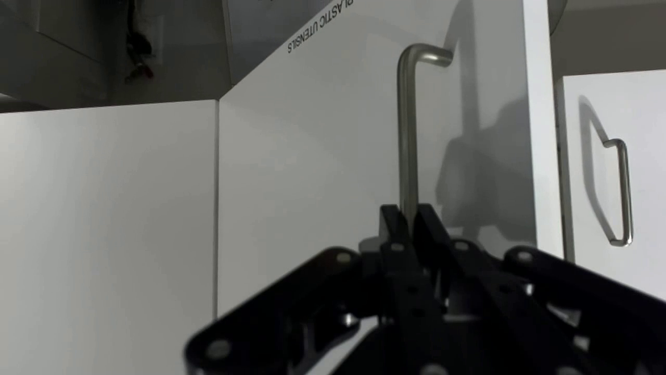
Question: Please report the distance between the lens and point <130, 157>.
Answer: ~493mm.

Question: Which is farther out, point <27, 62> or point <638, 229>?
Answer: Point <27, 62>.

Question: Which of point <143, 286> and point <57, 32> is at the front, depth-wise?
Answer: Point <143, 286>.

Question: Distance of point <230, 157> from the lens?
Answer: ~440mm.

Question: Find out if point <606, 137> is farther than 200mm from the camera
(Y/N)
Answer: Y.

